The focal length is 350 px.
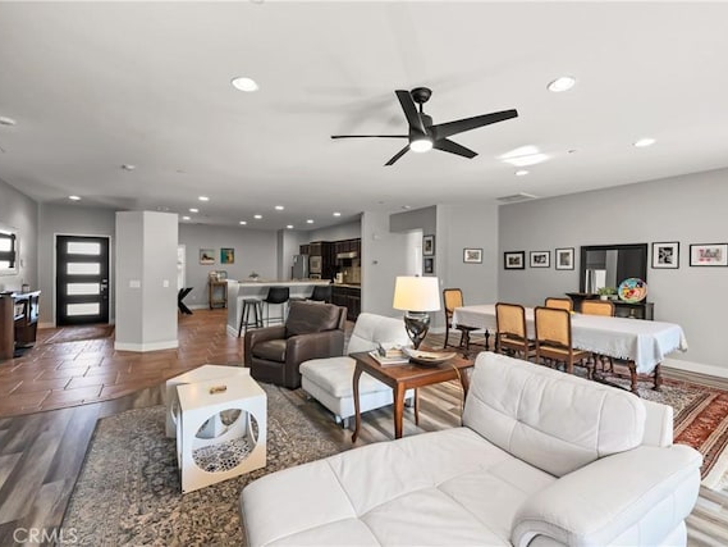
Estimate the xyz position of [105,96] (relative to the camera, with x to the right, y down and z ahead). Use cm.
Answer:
(-188, -129, 257)

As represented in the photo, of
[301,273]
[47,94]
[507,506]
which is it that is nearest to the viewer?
[507,506]

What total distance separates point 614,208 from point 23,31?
6553 millimetres

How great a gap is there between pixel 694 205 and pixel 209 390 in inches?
237

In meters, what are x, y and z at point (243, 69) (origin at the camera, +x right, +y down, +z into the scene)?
(-0.76, -1.28, 2.21)

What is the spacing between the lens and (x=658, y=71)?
2.15 meters

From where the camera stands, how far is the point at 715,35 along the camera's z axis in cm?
182

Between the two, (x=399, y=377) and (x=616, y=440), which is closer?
(x=616, y=440)

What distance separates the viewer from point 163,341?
569cm

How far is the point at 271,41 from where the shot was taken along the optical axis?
1938 millimetres

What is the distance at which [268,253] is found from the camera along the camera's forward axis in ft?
38.0

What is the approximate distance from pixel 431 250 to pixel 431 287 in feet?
15.1

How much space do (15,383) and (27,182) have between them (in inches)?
126

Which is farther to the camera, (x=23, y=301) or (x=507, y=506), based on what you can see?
(x=23, y=301)

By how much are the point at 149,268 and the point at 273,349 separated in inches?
124

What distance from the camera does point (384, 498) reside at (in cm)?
134

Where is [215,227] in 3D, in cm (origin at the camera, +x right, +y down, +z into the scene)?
(-452, -141, 1068)

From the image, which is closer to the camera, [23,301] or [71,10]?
[71,10]

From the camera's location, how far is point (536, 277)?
6.30 meters

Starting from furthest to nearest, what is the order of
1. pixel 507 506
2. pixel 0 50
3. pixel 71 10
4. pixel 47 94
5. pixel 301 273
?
pixel 301 273 > pixel 47 94 > pixel 0 50 > pixel 71 10 > pixel 507 506

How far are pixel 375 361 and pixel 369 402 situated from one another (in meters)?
0.66

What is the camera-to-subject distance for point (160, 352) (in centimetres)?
538

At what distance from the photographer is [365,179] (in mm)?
4950
